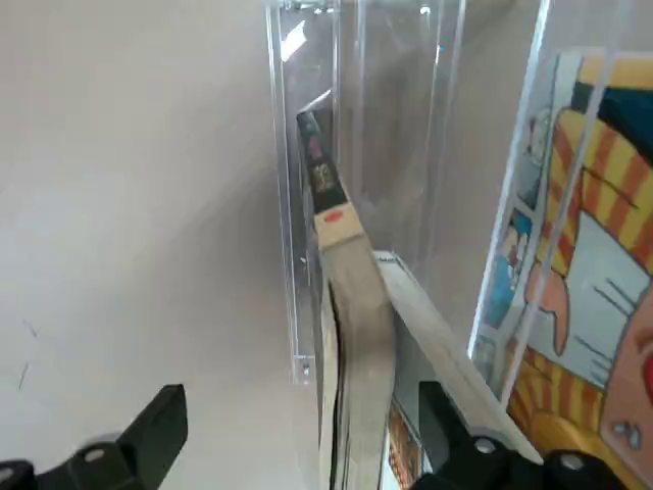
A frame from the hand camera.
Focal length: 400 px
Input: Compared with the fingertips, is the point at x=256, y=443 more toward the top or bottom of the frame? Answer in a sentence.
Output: The point at x=256, y=443 is closer to the bottom edge than the fingertips.
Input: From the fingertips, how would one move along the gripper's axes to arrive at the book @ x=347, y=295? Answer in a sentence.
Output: Relative to the jaws and in their own frame, the book @ x=347, y=295 is 0.5 in to the right, 1.8 in up and 1.7 in back.
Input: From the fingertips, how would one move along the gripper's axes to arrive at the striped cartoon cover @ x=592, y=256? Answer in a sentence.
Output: Relative to the jaws and in their own frame, the striped cartoon cover @ x=592, y=256 is 3.2 in to the right, 2.3 in up and 1.7 in back.
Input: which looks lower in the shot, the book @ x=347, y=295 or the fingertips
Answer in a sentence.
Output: The fingertips are lower in the shot.
